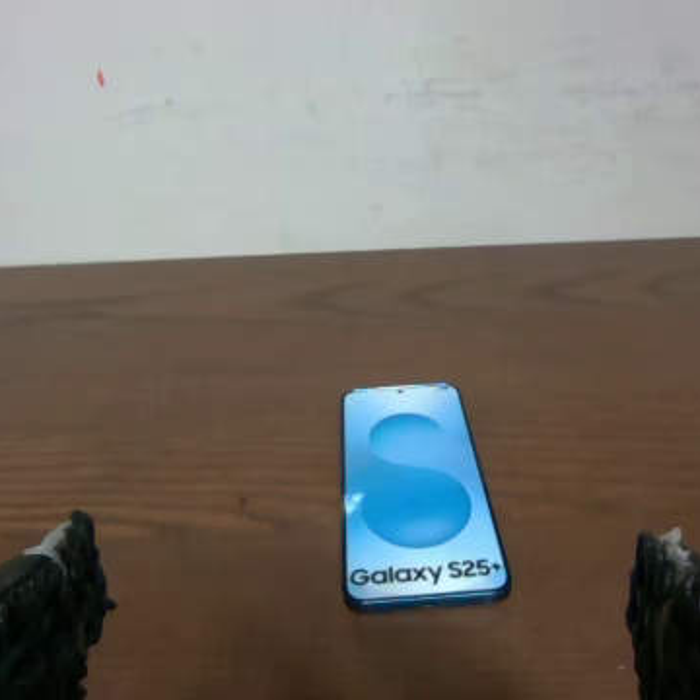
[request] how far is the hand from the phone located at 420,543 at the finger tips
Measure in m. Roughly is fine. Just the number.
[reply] 0.21
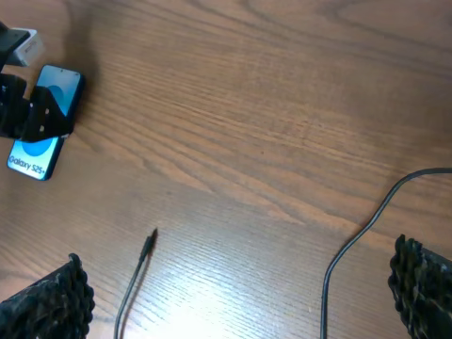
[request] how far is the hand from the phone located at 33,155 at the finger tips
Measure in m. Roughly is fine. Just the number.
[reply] 0.42
